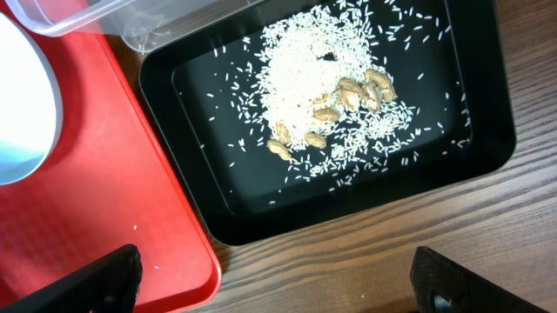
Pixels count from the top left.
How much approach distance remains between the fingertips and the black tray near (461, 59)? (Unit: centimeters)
Around 17.9 cm forward.

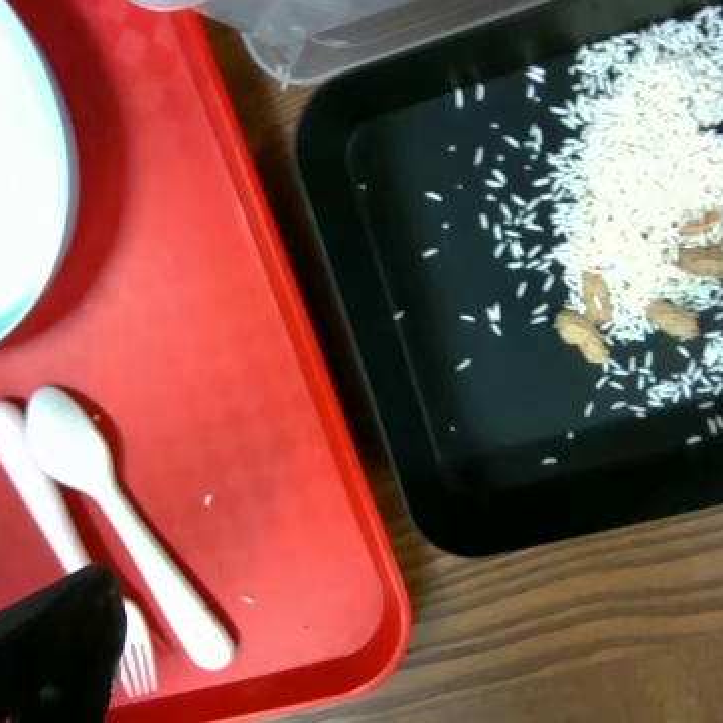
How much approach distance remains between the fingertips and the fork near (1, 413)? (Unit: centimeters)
Around 18.9 cm forward.

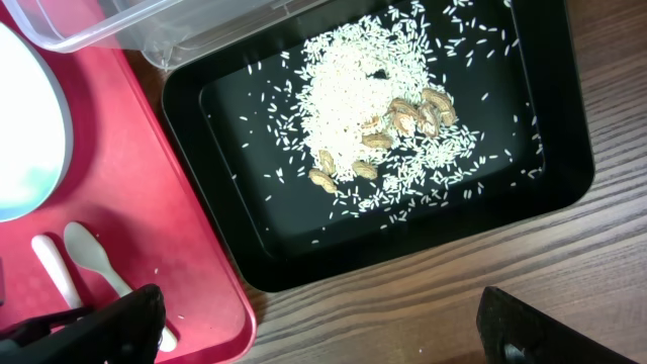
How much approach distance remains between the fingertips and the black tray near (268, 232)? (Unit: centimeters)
Around 17.6 cm forward.

